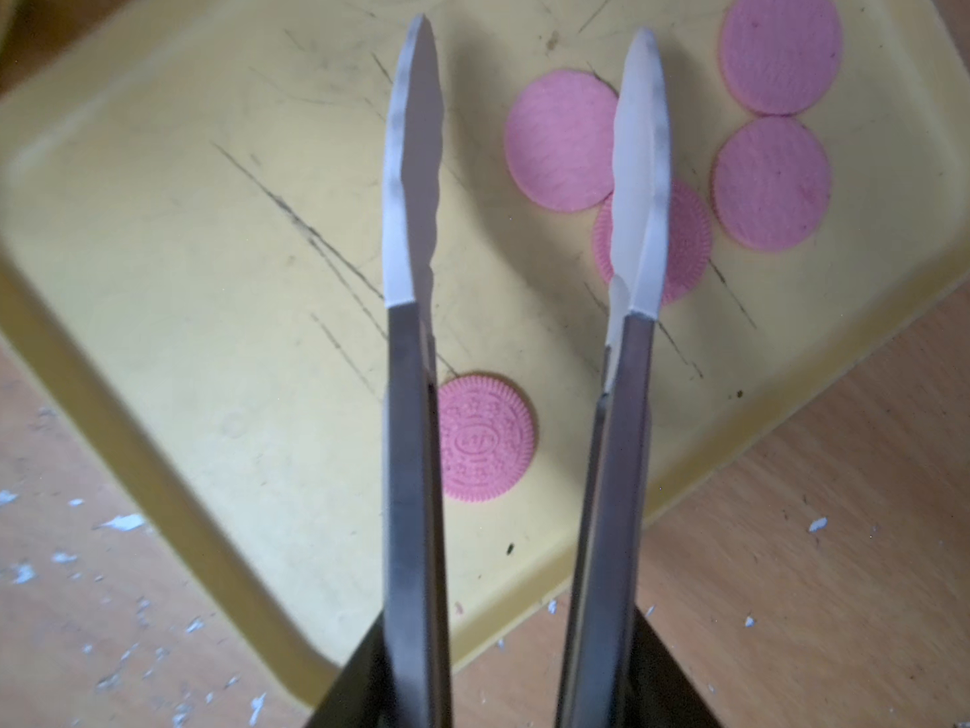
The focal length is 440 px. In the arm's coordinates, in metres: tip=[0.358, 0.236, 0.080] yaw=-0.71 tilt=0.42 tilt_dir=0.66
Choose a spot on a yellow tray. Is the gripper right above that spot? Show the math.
Yellow tray: at (129, 251)
Spot straight below the gripper: (484, 507)
Offset right in the picture ≈ -0.119 m
Offset up in the picture ≈ 0.083 m
Picture right, in the arm's axes = (cos(yaw), sin(yaw)) = (cos(-0.71), sin(-0.71)) = (0.758, -0.652)
Picture up, in the arm's axes = (-sin(yaw), cos(yaw)) = (0.652, 0.758)
Move = offset right × picture right + offset up × picture up = -0.119 × (0.758, -0.652) + 0.083 × (0.652, 0.758) = (-0.036, 0.141) m
Goal = tip + move = (0.358, 0.236) + (-0.036, 0.141) = (0.322, 0.377) m
Distance to move = √((-0.036)² + 0.141²) = 0.146 m
Lined up (within 0.02 m)? 0.146 ≥ 0.02, so no
